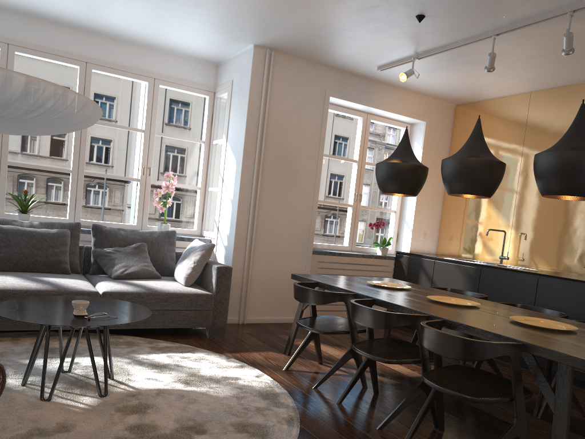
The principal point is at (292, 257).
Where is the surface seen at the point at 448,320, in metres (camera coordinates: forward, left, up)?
(2.76, -0.85, -0.35)

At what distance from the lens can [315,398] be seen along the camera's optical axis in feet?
10.7

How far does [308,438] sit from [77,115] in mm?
2092

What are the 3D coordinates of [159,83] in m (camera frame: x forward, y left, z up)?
(5.48, 1.44, 1.89)

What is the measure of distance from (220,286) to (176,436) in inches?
82.3

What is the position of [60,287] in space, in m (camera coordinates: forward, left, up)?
(3.88, 1.78, -0.23)

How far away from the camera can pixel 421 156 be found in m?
6.21

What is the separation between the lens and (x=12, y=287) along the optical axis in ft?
12.1

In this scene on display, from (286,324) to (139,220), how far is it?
6.48 feet

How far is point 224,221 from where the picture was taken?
211 inches

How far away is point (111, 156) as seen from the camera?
54.8 m

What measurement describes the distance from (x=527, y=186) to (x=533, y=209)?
0.27 m

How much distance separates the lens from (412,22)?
402 centimetres

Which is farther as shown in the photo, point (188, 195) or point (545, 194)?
point (188, 195)

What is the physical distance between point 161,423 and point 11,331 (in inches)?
84.1

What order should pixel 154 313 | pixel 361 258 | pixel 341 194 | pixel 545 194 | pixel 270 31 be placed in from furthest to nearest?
pixel 341 194 → pixel 361 258 → pixel 270 31 → pixel 154 313 → pixel 545 194

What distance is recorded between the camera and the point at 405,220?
21.0 feet

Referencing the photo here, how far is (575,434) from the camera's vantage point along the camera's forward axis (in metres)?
3.12

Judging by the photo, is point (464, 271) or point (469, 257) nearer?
point (464, 271)

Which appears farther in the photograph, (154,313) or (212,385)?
(154,313)

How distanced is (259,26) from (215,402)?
3268 mm

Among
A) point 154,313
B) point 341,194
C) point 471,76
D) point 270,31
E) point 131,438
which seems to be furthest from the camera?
point 341,194

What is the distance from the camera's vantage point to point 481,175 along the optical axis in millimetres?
3205
